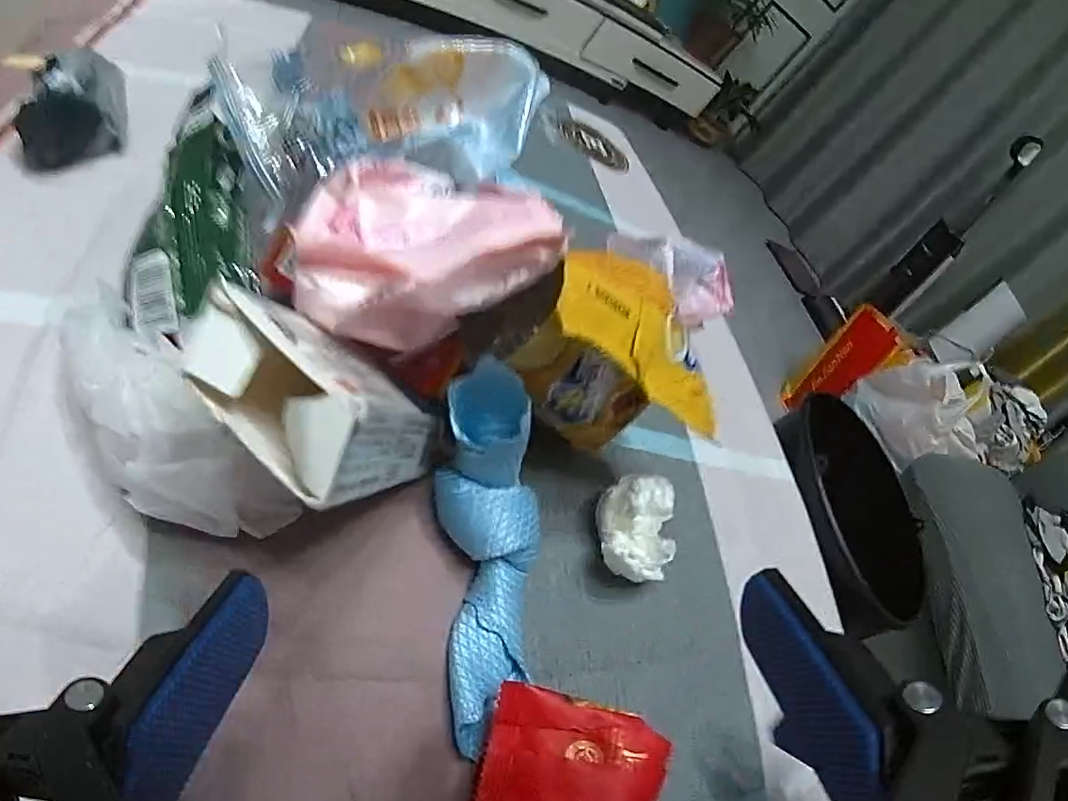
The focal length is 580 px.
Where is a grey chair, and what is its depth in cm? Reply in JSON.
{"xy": [986, 561], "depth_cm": 66.7}
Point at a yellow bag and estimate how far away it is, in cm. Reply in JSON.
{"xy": [610, 354], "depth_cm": 18.6}
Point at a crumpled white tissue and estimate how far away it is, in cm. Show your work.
Location: (635, 528)
Edges: (632, 473), (637, 583)
Size in pixels = sqrt((637 - 632)^2 + (583 - 473)^2) = 110 px
True size: about 5.0 cm
Distance = focal length * true size / size in pixels = 580 * 5.0 / 110 = 26.4 cm
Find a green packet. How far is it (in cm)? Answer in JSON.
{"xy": [191, 222], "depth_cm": 19.3}
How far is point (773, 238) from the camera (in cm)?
211.5
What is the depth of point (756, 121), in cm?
232.6
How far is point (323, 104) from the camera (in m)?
0.208
